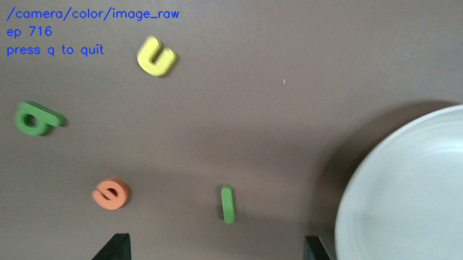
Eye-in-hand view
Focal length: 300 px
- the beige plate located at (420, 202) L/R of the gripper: right
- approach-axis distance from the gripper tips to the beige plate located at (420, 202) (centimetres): 8.1
